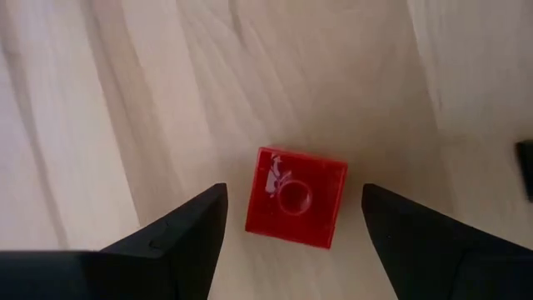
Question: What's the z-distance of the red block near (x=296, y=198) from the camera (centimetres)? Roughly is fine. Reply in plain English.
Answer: Measured from the camera, the red block near (x=296, y=198) is 10 cm away.

